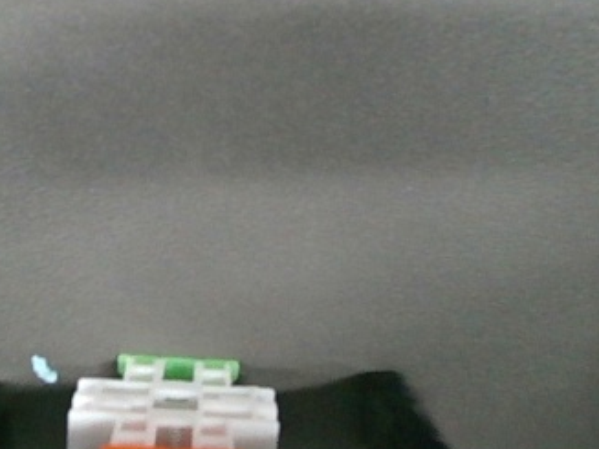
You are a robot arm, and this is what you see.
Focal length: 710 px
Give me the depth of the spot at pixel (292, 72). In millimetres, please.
about 125mm
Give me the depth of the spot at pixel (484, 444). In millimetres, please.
about 160mm
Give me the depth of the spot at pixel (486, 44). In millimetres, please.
about 128mm
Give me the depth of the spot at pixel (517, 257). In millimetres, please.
about 144mm
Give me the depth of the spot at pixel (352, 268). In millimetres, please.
about 141mm
